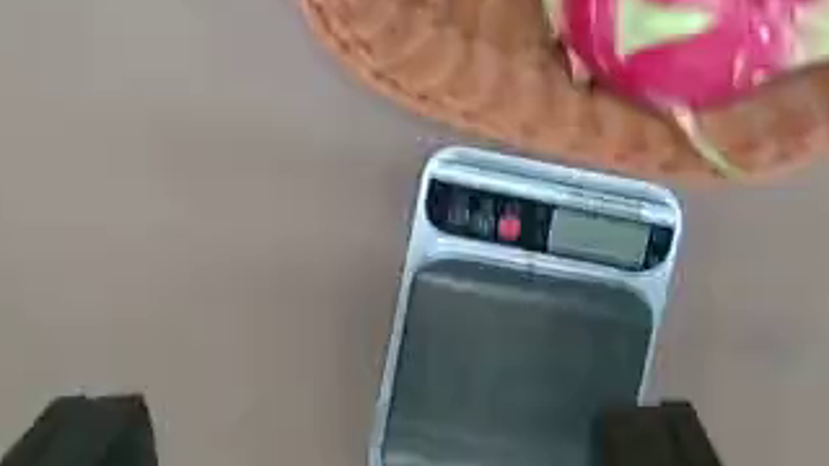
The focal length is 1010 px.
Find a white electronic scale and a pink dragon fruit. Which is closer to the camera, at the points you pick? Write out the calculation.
White electronic scale: pixel (537, 265), depth ≈ 56.6 cm
Pink dragon fruit: pixel (677, 6), depth ≈ 44.4 cm
Depths: 44.4 < 56.6
Closer: pink dragon fruit
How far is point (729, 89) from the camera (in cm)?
46.7
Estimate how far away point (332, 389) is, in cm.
59.9
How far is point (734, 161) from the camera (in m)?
0.509
